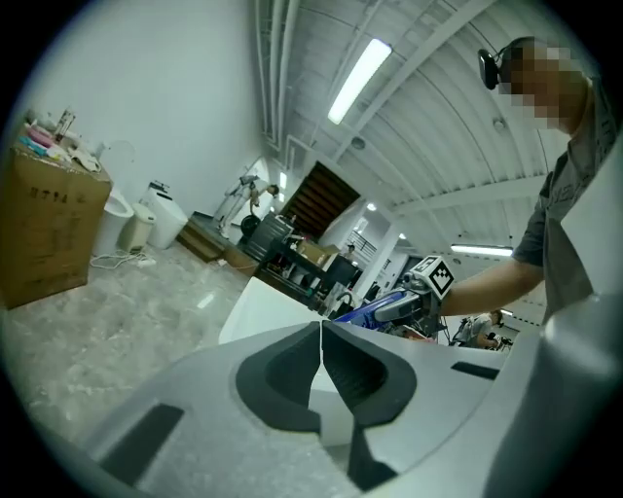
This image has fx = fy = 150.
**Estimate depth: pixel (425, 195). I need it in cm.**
Around 215.9cm.

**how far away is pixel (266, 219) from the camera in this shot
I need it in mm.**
Roughly 2548mm.

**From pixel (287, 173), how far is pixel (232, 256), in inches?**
Close to 115.2in.

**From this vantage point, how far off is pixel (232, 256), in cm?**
Roughly 231.4cm.

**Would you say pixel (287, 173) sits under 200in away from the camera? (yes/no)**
yes

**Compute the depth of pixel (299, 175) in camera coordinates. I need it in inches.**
The camera is 150.9in from pixel (299, 175).

